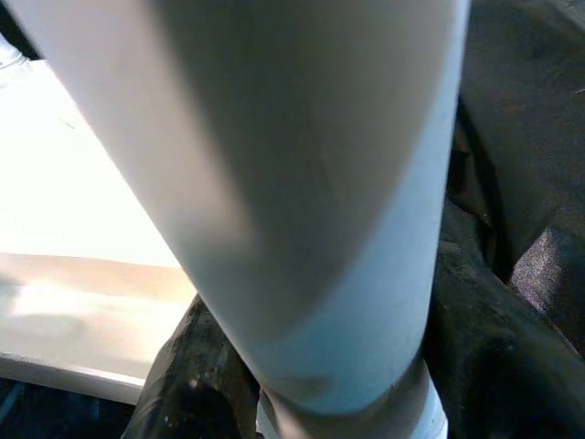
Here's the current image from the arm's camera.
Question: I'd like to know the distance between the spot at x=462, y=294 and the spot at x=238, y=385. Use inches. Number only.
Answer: 1.6

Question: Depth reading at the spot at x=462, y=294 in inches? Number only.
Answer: 2.4

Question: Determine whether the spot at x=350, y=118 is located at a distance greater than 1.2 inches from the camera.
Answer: Yes.

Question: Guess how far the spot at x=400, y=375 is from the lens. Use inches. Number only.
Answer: 2.5

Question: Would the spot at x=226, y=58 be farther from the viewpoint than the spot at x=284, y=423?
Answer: No.

